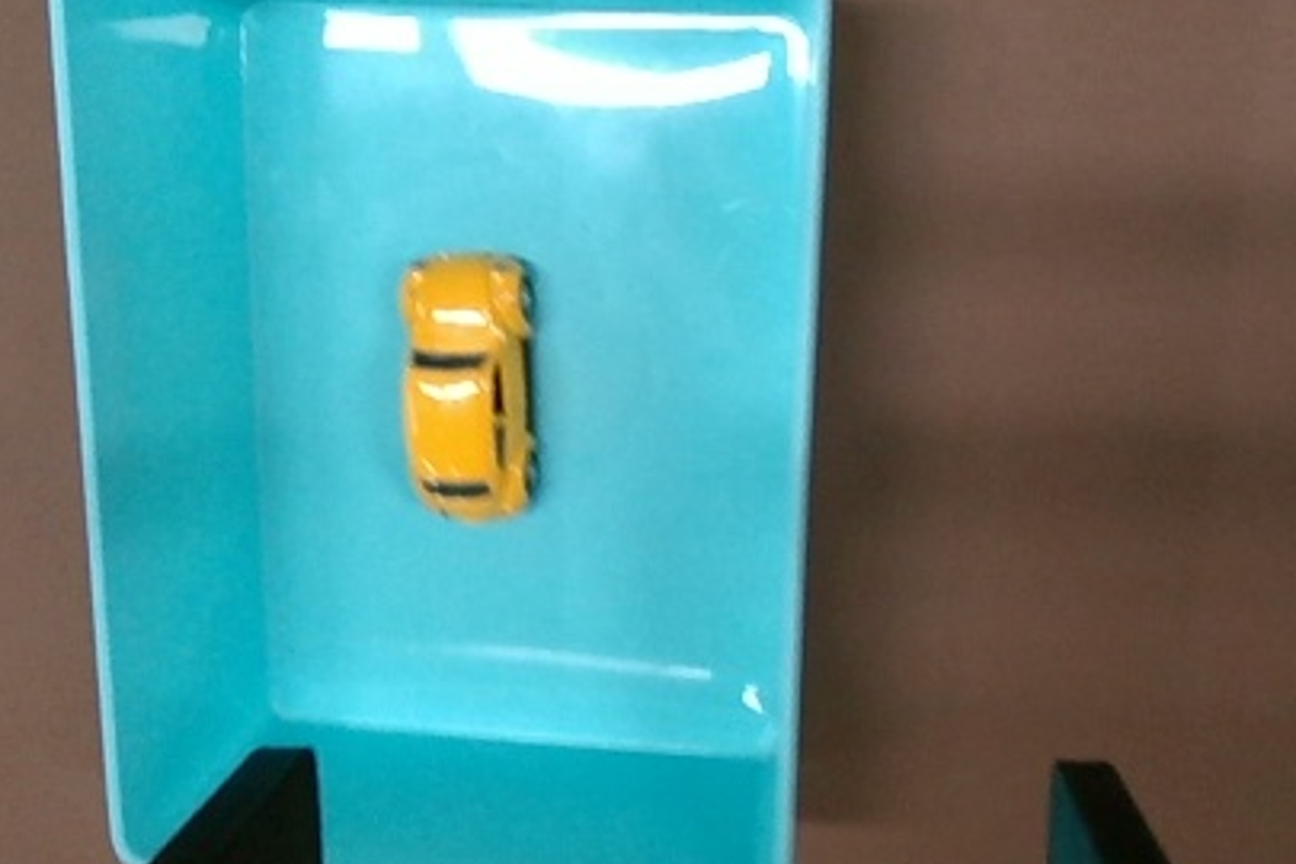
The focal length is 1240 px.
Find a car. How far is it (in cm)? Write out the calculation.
Location: (465, 388)
Endpoints: (460, 258), (474, 520)
Span in the image = √((474 - 460)² + (520 - 258)²) = 262 px
Real span ≈ 10.1 cm
Depth = focal length · real span / span in the image = 1240 · 10.1 / 262 = 47.8 cm
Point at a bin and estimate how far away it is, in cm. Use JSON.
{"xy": [164, 382], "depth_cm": 44.7}
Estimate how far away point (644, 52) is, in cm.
46.8
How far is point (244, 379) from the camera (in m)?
0.499
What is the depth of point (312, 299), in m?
0.497
